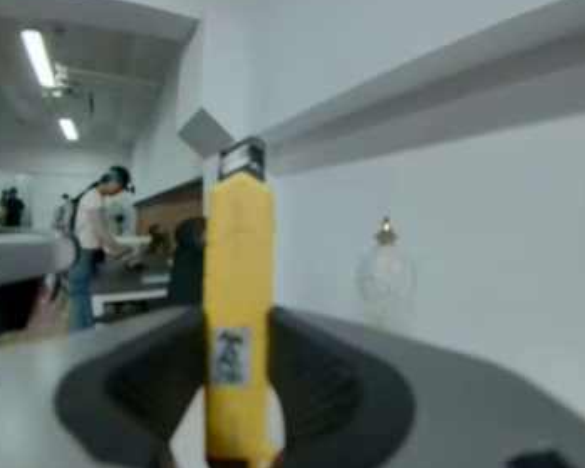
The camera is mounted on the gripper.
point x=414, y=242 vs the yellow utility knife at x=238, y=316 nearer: the yellow utility knife at x=238, y=316
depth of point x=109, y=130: 4.5 m
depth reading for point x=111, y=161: 5.3 m
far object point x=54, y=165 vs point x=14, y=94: point x=54, y=165
